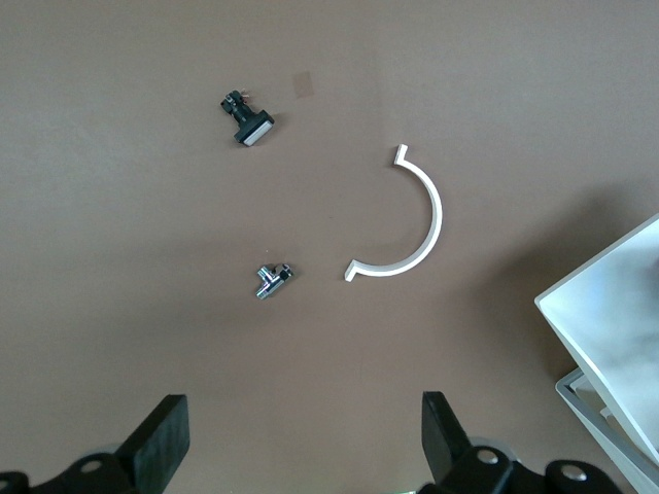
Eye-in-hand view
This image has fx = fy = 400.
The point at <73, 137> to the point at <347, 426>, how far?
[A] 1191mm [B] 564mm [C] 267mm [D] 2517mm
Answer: B
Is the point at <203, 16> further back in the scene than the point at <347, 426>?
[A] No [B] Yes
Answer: A
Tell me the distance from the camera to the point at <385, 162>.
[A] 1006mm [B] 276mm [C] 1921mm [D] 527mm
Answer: D
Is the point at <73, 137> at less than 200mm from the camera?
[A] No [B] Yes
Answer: A
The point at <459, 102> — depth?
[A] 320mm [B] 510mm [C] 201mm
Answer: B
